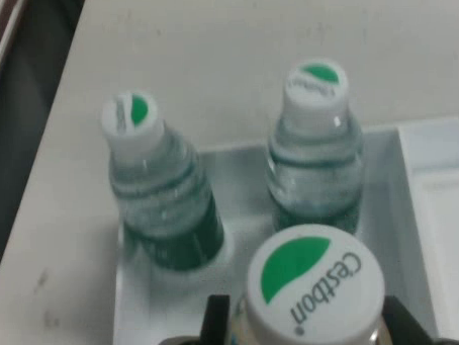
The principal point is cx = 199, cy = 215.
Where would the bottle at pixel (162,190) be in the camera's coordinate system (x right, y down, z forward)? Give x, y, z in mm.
(-22, -15, 354)
